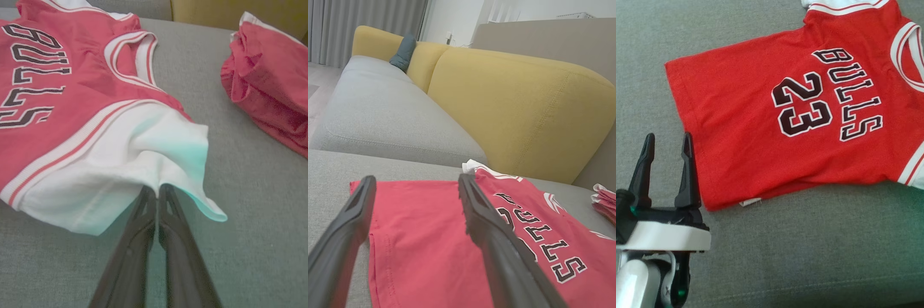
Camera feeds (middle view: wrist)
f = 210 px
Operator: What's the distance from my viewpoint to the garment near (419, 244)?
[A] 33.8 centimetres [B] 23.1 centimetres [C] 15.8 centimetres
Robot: B
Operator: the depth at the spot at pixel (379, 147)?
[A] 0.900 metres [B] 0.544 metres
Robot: B
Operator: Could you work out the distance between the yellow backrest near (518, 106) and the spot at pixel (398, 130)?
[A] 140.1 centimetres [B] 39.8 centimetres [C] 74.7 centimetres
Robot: B
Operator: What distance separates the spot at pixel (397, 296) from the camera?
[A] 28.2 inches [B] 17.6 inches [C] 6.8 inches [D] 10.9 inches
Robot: C
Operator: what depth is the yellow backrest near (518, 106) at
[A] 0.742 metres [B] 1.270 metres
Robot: A
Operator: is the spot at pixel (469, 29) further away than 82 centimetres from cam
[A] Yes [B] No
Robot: A
